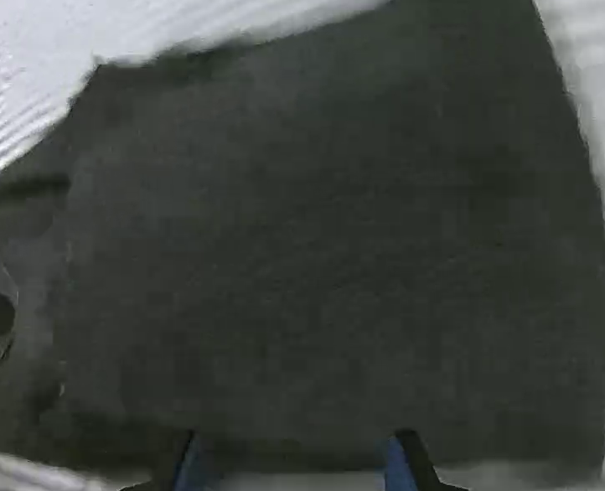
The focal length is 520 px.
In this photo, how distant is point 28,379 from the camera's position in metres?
0.277

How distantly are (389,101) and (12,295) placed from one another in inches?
10.50

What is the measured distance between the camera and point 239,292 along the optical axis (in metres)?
0.214

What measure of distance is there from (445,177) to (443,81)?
0.042 meters

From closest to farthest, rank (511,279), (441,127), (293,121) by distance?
1. (511,279)
2. (441,127)
3. (293,121)

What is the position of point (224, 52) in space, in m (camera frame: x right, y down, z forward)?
(-0.042, -0.107, 0.266)

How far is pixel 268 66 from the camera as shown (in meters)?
0.244

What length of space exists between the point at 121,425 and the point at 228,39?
8.30 inches

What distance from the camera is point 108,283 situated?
0.848ft

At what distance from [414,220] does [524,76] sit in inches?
2.81

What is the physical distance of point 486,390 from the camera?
0.155 m

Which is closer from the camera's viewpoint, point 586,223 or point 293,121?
point 586,223

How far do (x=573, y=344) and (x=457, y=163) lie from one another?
75mm

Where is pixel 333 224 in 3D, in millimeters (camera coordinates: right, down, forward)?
(12, -8, 199)

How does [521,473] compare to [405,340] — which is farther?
[405,340]

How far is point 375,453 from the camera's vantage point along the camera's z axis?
16.4 centimetres

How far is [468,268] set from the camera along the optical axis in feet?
0.555

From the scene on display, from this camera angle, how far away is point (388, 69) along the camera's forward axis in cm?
20.7

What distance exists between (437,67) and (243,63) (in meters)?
0.106

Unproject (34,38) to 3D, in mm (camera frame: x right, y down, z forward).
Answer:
(-272, -223, 449)

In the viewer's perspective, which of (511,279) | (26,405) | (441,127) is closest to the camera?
(511,279)

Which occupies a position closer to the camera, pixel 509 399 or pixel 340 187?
pixel 509 399

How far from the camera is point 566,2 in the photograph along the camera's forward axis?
0.173 metres
